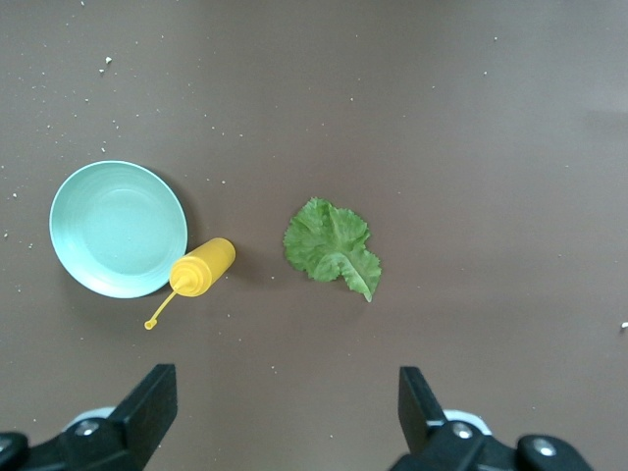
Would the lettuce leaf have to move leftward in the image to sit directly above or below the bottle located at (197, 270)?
yes

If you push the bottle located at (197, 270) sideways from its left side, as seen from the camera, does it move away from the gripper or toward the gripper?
toward the gripper

